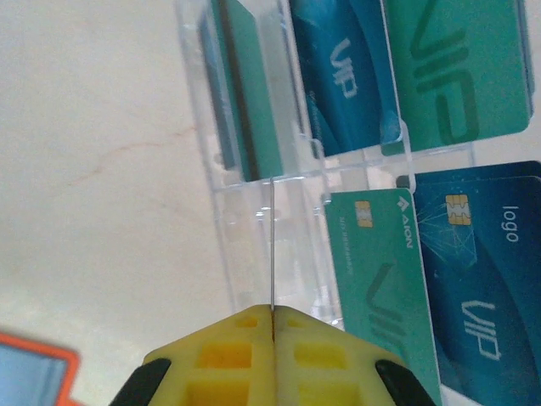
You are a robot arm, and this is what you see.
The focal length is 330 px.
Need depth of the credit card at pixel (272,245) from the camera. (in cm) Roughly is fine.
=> 21 cm
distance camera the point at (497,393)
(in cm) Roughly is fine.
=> 12 cm
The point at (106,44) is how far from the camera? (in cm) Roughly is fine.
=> 19 cm
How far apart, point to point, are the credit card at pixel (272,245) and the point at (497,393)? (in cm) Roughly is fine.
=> 13 cm
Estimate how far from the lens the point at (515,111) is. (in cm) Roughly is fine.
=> 10 cm
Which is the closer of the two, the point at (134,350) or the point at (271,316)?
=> The point at (271,316)
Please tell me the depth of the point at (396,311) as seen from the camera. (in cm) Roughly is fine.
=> 14 cm
